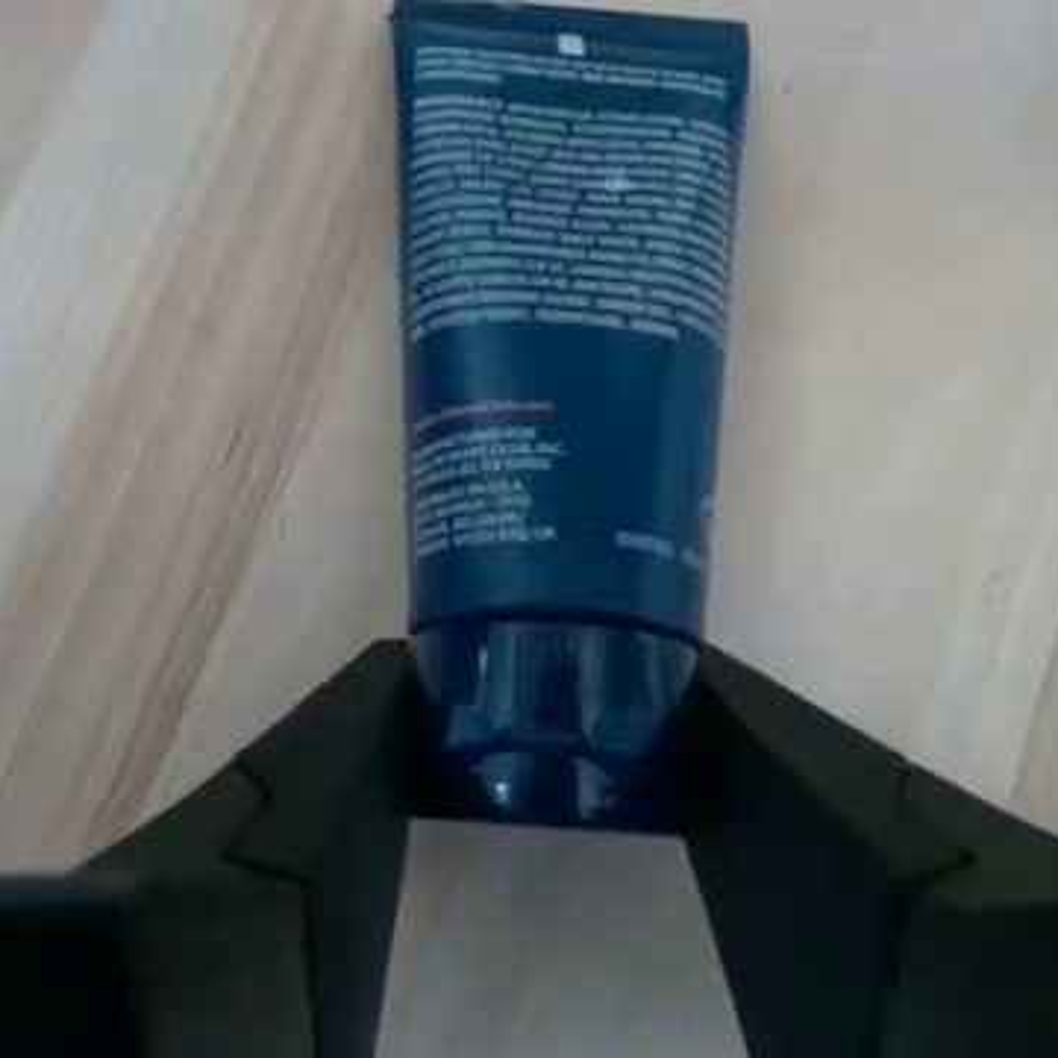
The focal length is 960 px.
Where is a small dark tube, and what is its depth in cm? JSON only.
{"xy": [571, 107], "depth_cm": 9.6}
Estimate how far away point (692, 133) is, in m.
0.097
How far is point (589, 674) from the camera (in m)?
0.087
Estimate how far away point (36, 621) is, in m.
0.103
